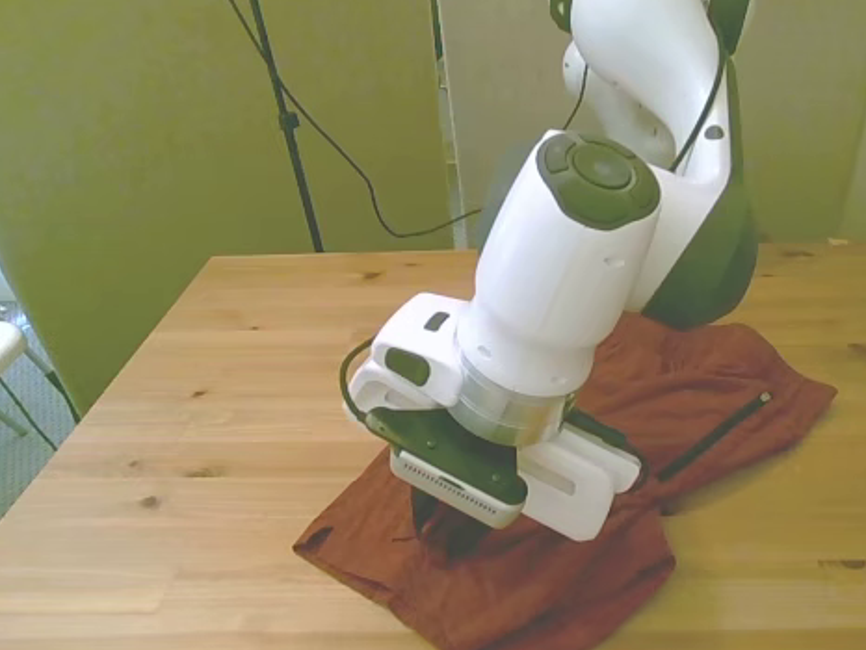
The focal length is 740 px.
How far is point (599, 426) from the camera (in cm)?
47.0
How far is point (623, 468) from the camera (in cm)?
47.7
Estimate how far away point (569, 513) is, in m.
0.49
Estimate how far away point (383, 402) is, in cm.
50.1
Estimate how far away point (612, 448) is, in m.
0.47
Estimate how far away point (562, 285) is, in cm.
38.0
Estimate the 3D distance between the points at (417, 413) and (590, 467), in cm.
12.2
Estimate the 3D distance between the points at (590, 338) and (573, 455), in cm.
9.8
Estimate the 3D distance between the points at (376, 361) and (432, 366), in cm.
4.8
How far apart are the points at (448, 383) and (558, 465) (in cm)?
9.3
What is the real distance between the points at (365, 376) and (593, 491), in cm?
16.8
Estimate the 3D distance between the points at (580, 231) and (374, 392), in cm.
21.1
